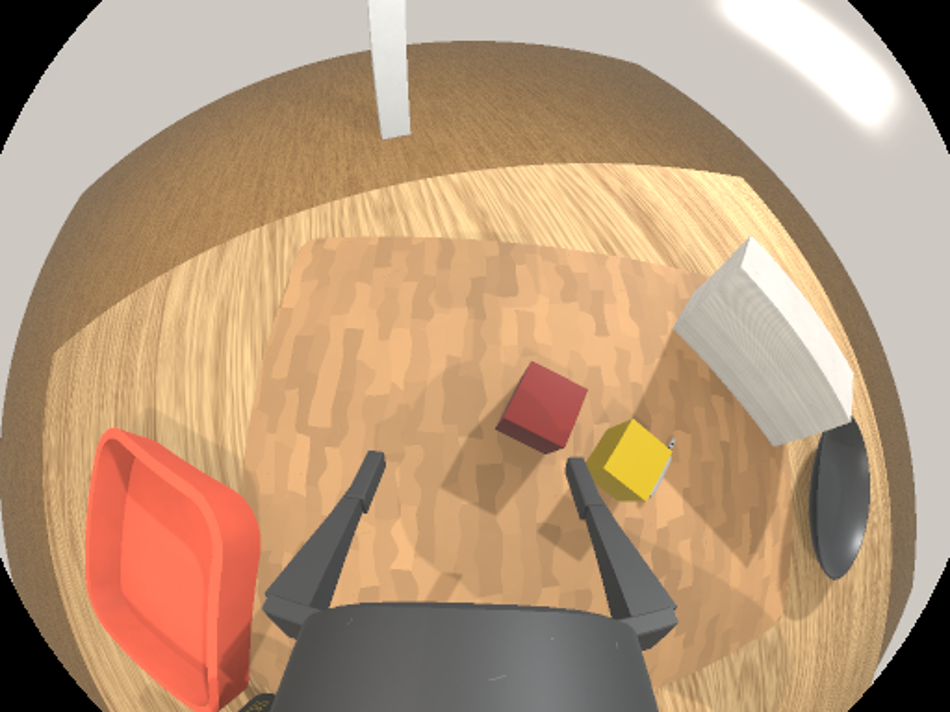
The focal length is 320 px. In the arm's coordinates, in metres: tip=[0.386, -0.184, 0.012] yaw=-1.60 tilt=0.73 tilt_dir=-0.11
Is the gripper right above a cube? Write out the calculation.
Cube: at (542, 410)
Going straight down, the gripper lands at: (468, 470)
Offset right in the picture ≈ 0.035 m
Offset up in the picture ≈ 0.029 m
Picture right, in the arm's axes = (cos(yaw), sin(yaw)) = (cos(-1.60), sin(-1.60)) = (-0.029, -1.000)
Picture up, in the arm's axes = (-sin(yaw), cos(yaw)) = (1.000, -0.029)
Move = offset right × picture right + offset up × picture up = 0.035 × (-0.029, -1.000) + 0.029 × (1.000, -0.029) = (0.028, -0.036) m
New position = tip + move = (0.386, -0.184) + (0.028, -0.036) = (0.414, -0.220) m
Length of the move = √(0.028² + (-0.036)²) = 0.046 m
Lined up (within 0.02 m)? 0.046 ≥ 0.02, so no
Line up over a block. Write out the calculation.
Block: at (769, 347)
Going straight down, the gripper lands at: (468, 470)
Offset right in the picture ≈ 0.203 m
Offset up in the picture ≈ 0.066 m
Picture right, in the arm's axes = (cos(yaw), sin(yaw)) = (cos(-1.60), sin(-1.60)) = (-0.029, -1.000)
Picture up, in the arm's axes = (-sin(yaw), cos(yaw)) = (1.000, -0.029)
Move = offset right × picture right + offset up × picture up = 0.203 × (-0.029, -1.000) + 0.066 × (1.000, -0.029) = (0.060, -0.205) m
New position = tip + move = (0.386, -0.184) + (0.060, -0.205) = (0.446, -0.389) m
Length of the move = √(0.060² + (-0.205)²) = 0.214 m
Lined up before the move (within 0.02 m)? 0.214 ≥ 0.02, so no
